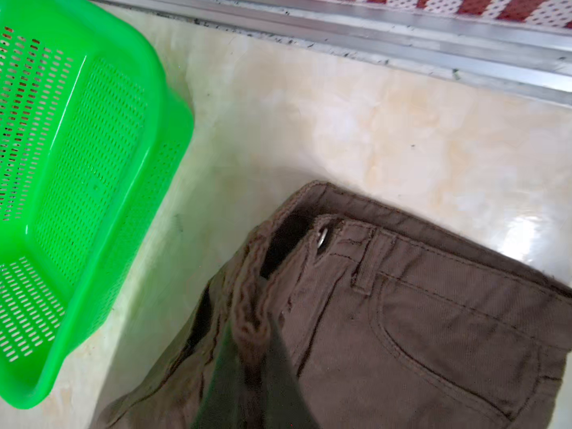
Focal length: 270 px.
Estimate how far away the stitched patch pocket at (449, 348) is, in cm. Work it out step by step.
Physical span ≈ 5.1 cm
Edge pixels: (433, 384), (467, 309)
Span in pixels = sqrt((467 - 433)^2 + (384 - 309)^2) = 82 px
Distance from the camera = focal length * physical span / span in pixels = 270 * 5.1 / 82 = 16.8 cm
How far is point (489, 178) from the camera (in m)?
0.197
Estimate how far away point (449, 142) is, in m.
0.207
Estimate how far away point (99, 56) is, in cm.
35.1
